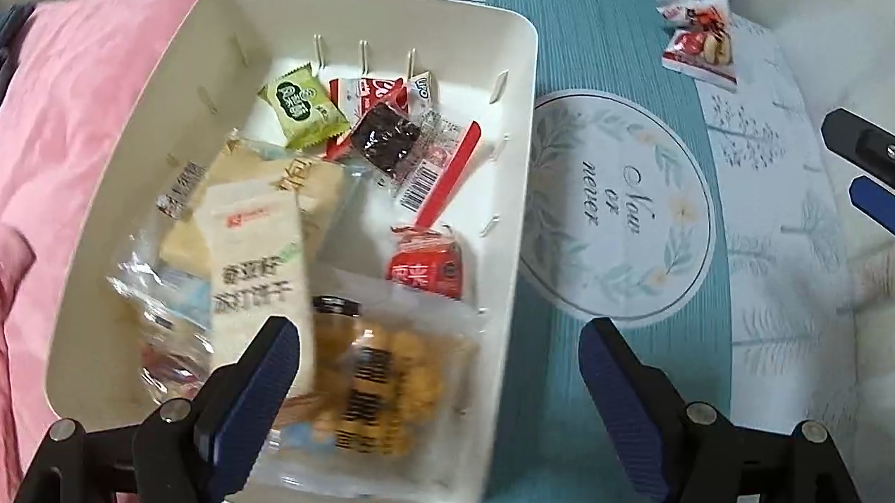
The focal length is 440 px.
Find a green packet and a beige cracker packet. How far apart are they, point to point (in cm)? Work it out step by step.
Green packet: at (301, 106), depth ≈ 30.5 cm
Beige cracker packet: at (257, 268), depth ≈ 20.7 cm
Gap across the image ≈ 10.7 cm
Depth gap = 30.5 − 20.7 = 9.8 cm
Distance = √(gap across the image² + depth gap²) = √(10.7² + 9.8²) = 14.5 cm
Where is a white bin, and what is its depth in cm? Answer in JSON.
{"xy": [519, 184], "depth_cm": 23.1}
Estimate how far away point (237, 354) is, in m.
0.188
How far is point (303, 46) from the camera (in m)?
0.327
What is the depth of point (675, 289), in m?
0.300
